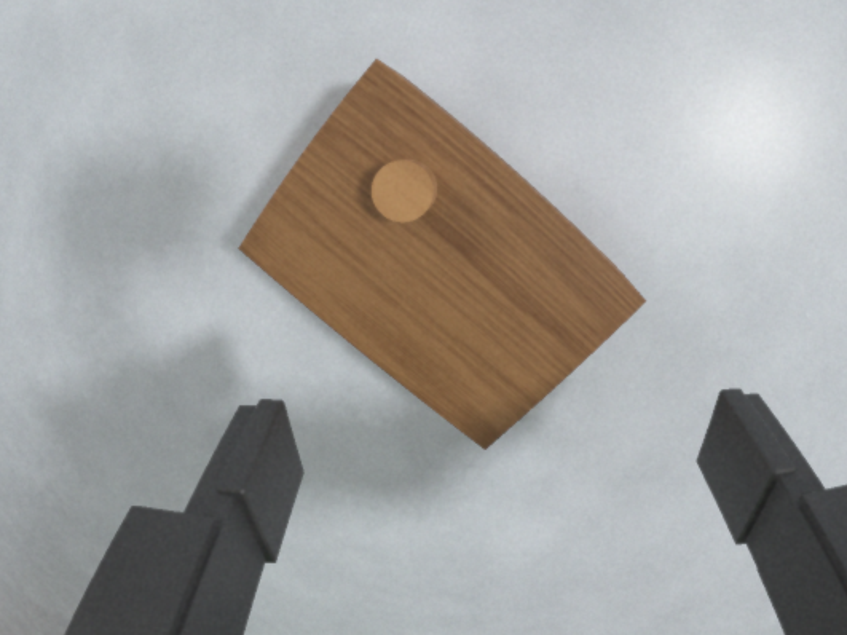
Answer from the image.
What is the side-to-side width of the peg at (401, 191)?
1.6 centimetres.
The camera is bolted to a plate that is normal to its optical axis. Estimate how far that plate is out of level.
22 deg.
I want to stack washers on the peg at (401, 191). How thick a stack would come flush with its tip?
0.9 centimetres.
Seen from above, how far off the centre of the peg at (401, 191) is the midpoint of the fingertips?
6.0 centimetres.
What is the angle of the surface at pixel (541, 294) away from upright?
90 deg.
